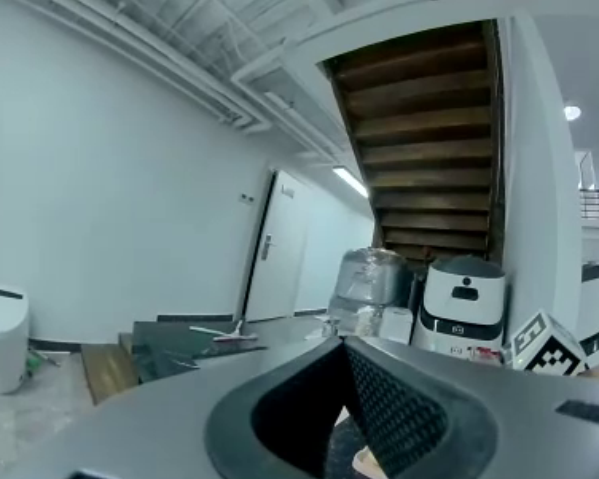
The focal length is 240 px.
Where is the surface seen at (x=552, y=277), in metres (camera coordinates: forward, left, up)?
(0.590, -0.901, -0.162)

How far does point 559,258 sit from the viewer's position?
545 millimetres

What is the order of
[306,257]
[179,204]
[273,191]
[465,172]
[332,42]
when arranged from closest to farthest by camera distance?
[332,42] → [465,172] → [179,204] → [273,191] → [306,257]

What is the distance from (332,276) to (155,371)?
393.7 cm

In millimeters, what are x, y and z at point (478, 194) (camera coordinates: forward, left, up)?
(1800, -1623, 393)

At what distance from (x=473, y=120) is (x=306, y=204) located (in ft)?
8.511

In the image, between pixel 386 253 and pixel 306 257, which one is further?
pixel 306 257

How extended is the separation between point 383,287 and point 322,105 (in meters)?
1.738

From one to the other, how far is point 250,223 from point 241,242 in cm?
26.9

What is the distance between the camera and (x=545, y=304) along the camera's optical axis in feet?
2.047

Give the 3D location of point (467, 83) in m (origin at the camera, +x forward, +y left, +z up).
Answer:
(1.202, -1.124, 1.074)

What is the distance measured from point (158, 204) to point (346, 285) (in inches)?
73.41

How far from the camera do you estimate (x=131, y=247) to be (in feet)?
6.622

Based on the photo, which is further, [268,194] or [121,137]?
[268,194]

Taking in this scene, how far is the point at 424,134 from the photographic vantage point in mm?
1675

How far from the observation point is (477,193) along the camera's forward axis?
71.33 inches

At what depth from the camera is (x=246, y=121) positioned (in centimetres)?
248.8

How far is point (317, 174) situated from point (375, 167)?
178.0cm

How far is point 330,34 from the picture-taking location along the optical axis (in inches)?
49.65

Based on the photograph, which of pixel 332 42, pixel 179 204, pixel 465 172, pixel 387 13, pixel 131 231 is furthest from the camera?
pixel 179 204

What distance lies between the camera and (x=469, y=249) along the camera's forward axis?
2.155 meters

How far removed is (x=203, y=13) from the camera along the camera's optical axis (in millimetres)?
1460

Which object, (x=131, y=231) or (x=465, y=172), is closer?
(x=465, y=172)
